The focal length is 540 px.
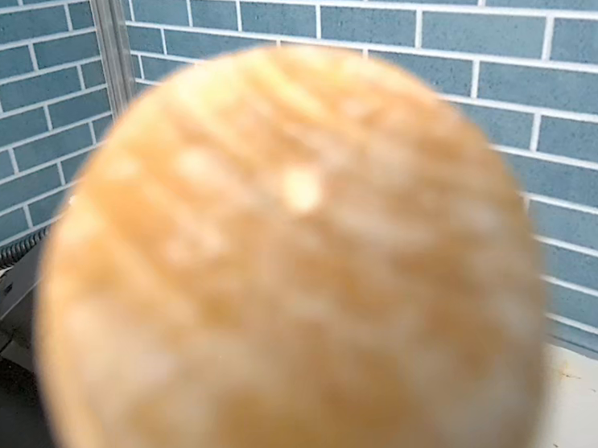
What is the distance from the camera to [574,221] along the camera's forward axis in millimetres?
530

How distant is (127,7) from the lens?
804mm

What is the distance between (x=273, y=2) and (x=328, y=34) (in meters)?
0.087

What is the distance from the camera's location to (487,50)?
51.4 cm

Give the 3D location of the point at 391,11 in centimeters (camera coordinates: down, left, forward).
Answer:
(-20.9, -9.8, 55.6)

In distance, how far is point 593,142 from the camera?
491 millimetres

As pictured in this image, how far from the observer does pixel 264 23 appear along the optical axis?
661 millimetres

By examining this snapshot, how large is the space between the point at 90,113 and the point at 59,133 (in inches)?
2.29

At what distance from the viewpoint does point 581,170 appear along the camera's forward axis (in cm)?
50.6

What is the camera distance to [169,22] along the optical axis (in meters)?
0.765

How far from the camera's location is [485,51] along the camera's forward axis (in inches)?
20.30

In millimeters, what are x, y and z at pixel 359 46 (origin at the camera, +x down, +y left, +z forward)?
(-186, -68, 594)

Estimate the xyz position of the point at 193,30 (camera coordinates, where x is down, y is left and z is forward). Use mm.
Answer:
(-253, 146, 740)

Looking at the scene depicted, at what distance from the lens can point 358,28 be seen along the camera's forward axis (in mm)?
587
